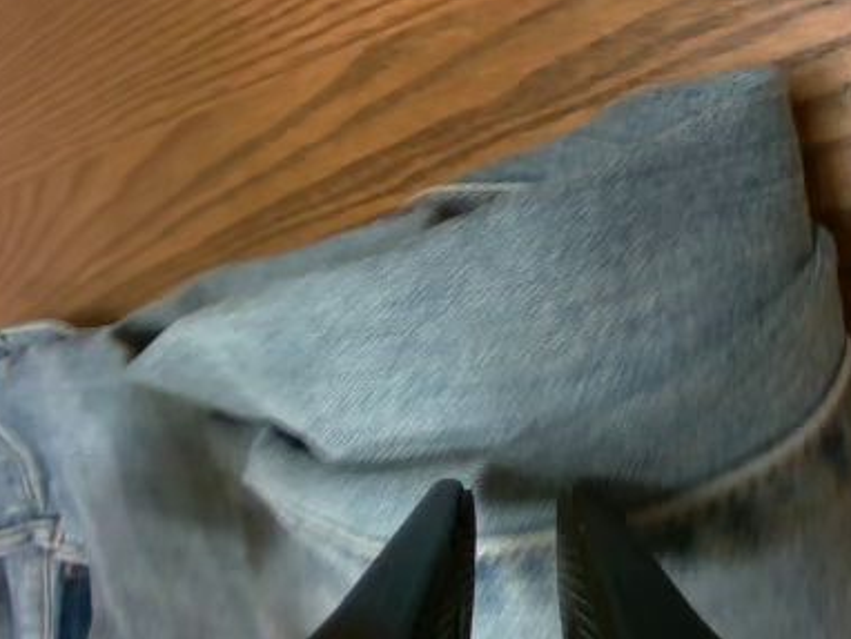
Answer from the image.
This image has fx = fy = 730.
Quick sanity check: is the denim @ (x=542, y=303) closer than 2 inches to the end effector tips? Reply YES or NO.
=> YES
